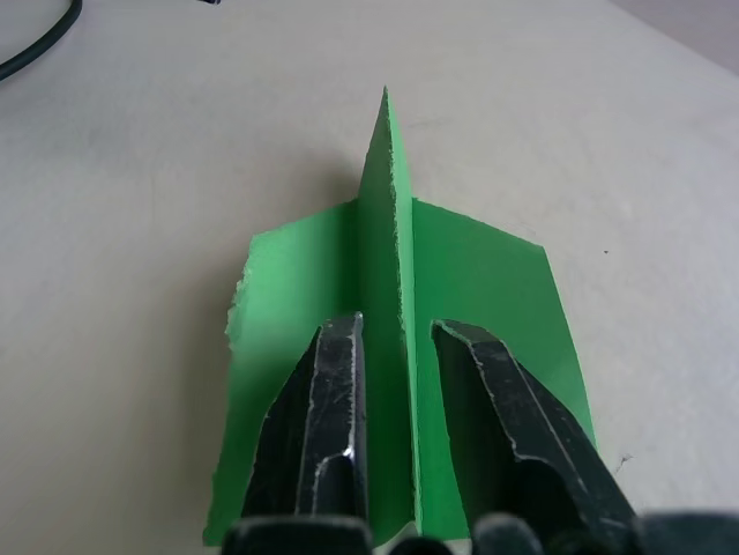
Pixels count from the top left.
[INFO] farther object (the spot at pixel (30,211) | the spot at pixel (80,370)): The spot at pixel (30,211).
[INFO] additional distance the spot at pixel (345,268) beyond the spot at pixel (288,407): 7.2 cm.
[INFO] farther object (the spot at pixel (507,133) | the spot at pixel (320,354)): The spot at pixel (507,133).
